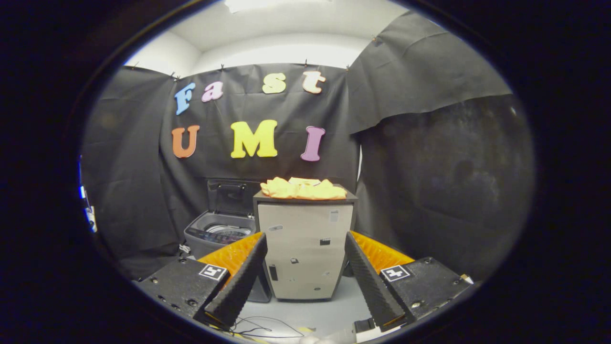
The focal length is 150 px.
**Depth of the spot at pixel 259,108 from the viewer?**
Looks like 40.5 inches.

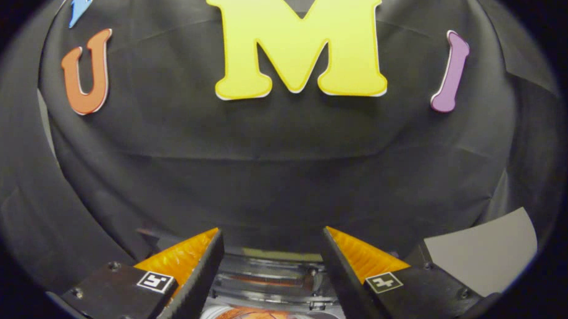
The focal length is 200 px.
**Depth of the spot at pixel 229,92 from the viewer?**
Looks like 14.7 inches.

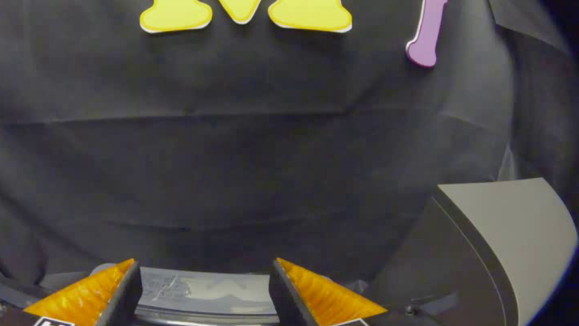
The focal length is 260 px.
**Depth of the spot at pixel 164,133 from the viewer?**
Looks like 13.4 inches.

